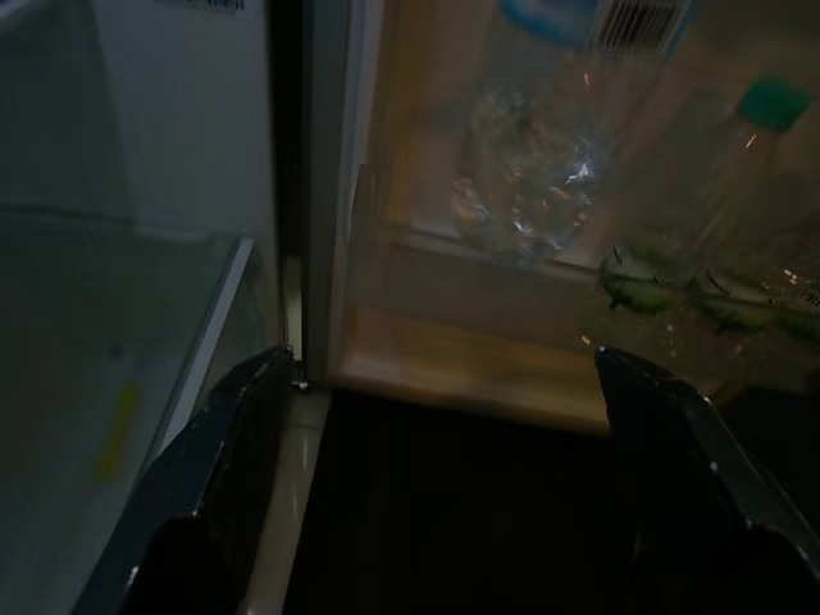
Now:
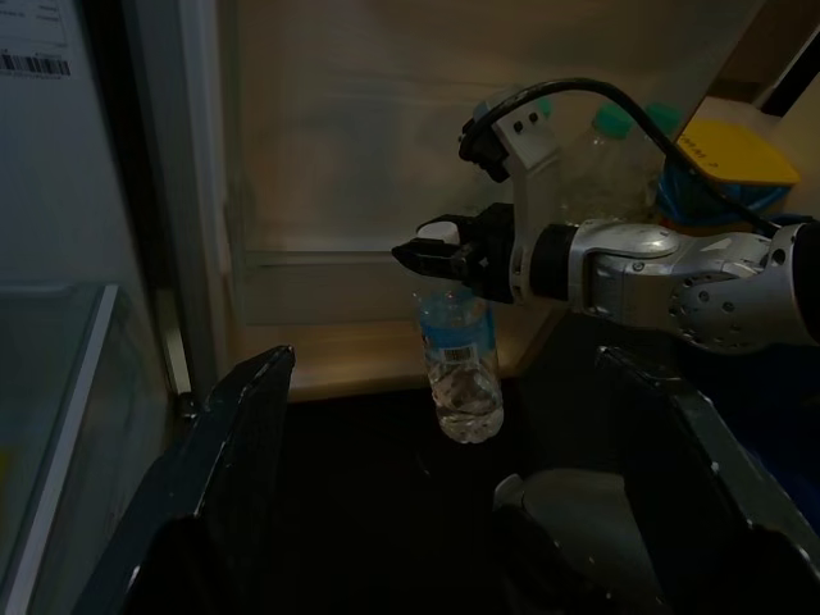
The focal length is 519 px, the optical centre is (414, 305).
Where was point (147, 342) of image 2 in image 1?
[271, 306]
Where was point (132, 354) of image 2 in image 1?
[255, 315]
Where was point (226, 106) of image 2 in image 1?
[387, 62]
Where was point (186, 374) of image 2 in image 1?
[300, 344]
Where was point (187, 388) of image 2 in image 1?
[299, 358]
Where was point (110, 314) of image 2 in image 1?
[242, 271]
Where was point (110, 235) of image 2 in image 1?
[253, 191]
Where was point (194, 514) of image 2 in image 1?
on the gripper
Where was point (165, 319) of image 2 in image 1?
[291, 285]
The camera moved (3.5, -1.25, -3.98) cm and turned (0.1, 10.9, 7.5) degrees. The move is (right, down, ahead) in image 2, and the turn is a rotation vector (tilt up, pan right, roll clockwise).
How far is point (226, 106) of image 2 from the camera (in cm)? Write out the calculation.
Match in image 1: (387, 62)
Lens distortion: small
Without the rotation = (387, 62) rotated by (-0.1, -10.9, -7.5) degrees = (253, 67)
Disparity in y = 67 − 106 = -39 px
Pixels from centre = 67 − 305 = -238 px
Depth = (focal length × move down − pixels from centre × move ahead) ÷ disparity = (519 × (-1.25) − (-238) × (-3.98)) ÷ (-39) = (-648.75 − 947.24) ÷ (-39) = -1595.99 ÷ (-39) = 40.9 cm
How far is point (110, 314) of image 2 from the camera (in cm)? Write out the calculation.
Match in image 1: (242, 271)
Lens distortion: small
Without the rotation = (242, 271) rotated by (-0.1, -10.9, -7.5) degrees = (121, 301)
Disparity in y = 301 − 314 = -13 px
Pixels from centre = 301 − 305 = -4 px
Depth = (focal length × move down − pixels from centre × move ahead) ÷ disparity = (519 × (-1.25) − (-4) × (-3.98)) ÷ (-13) = (-648.75 − 15.92) ÷ (-13) = -664.67 ÷ (-13) = 51.1 cm
